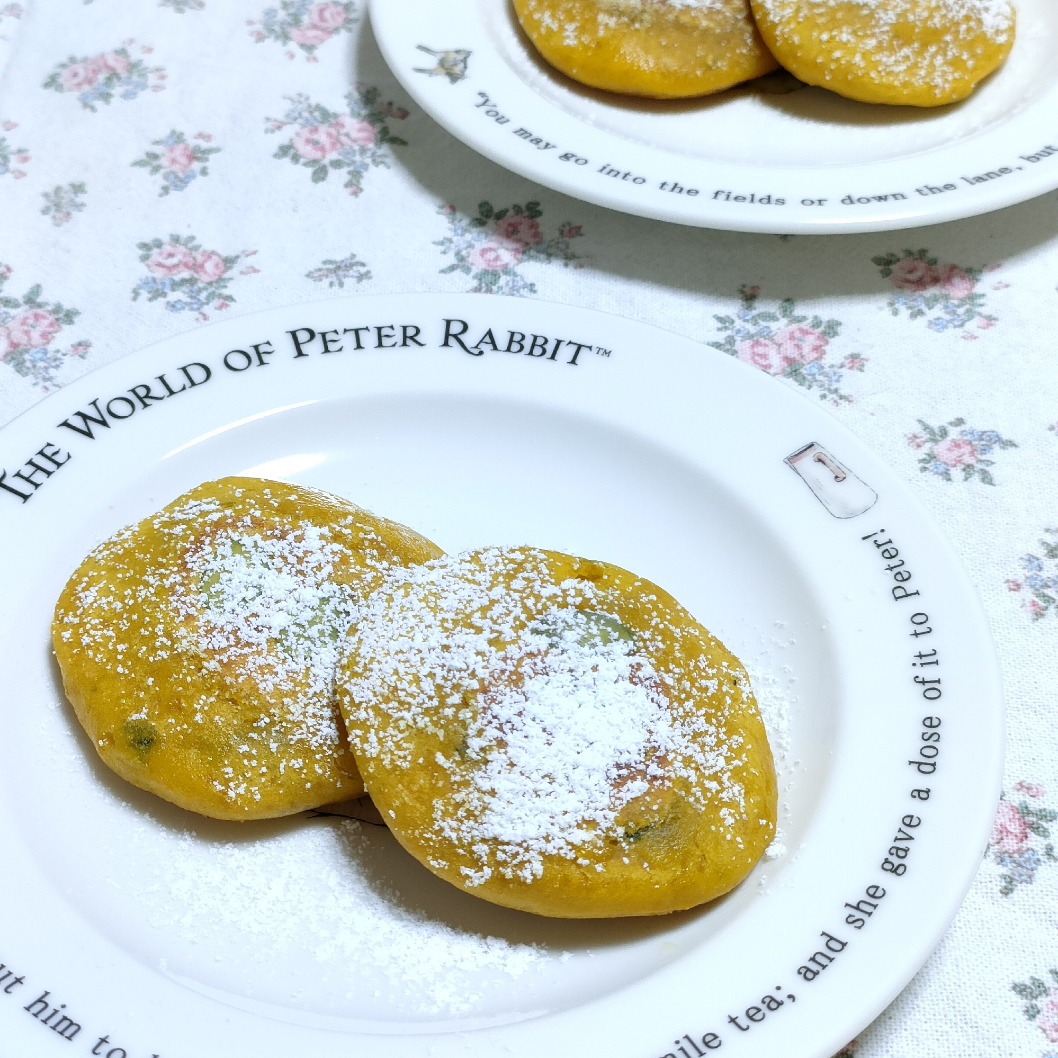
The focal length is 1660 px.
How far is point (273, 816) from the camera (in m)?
0.277
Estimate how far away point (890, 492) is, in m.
0.302
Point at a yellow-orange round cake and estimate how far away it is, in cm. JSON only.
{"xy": [557, 735], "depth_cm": 26.4}
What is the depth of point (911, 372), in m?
0.369
